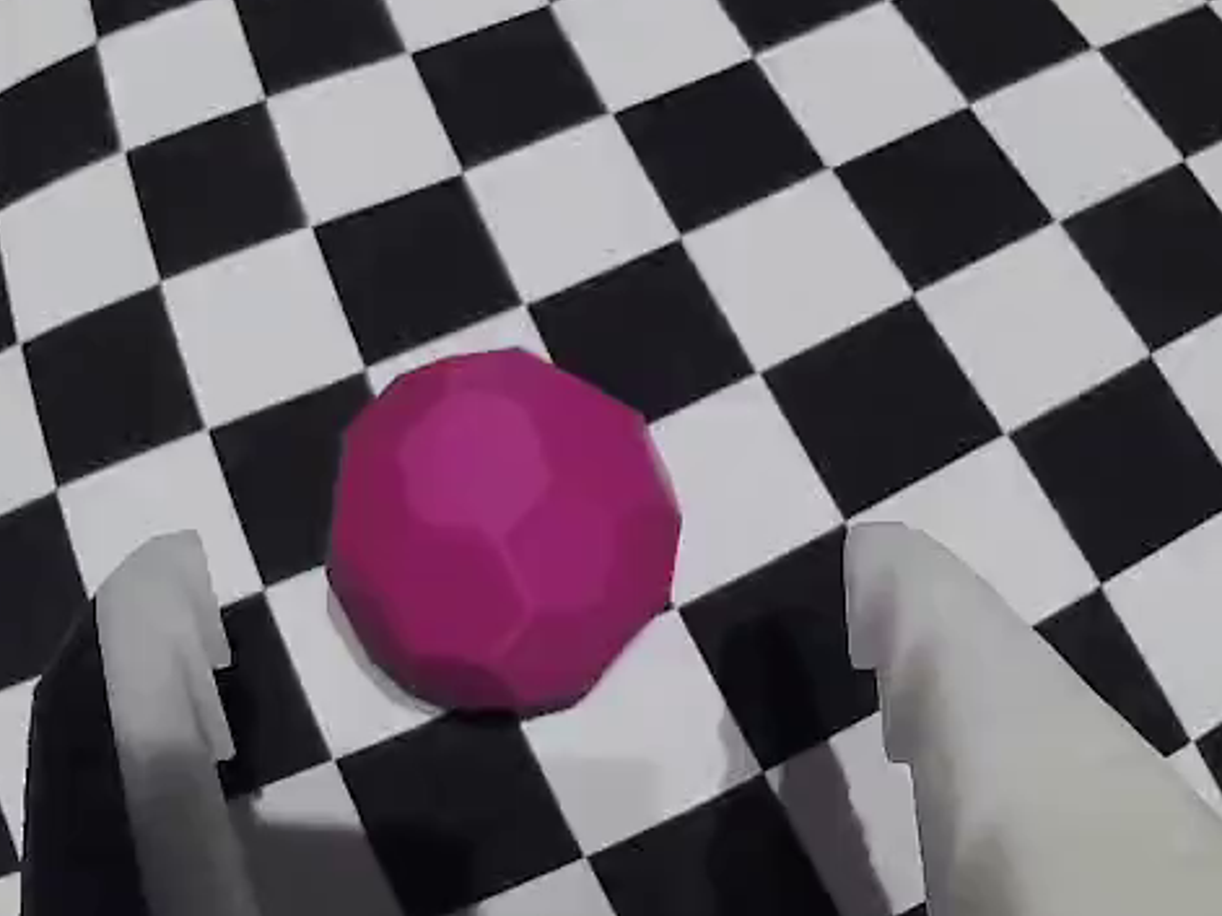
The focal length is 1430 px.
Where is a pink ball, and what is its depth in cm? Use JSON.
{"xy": [504, 541], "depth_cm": 11.8}
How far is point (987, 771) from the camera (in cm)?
8.0
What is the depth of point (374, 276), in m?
0.164
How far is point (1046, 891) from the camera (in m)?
0.069
